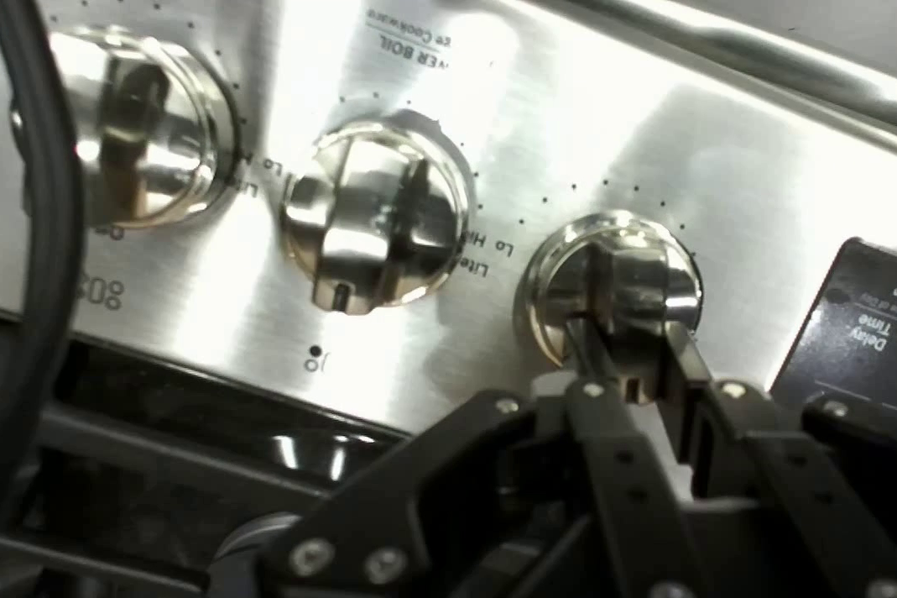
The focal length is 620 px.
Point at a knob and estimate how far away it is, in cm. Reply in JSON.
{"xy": [375, 207], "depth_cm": 15.2}
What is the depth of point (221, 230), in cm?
18.7
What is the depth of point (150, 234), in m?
0.187
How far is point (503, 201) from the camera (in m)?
0.187
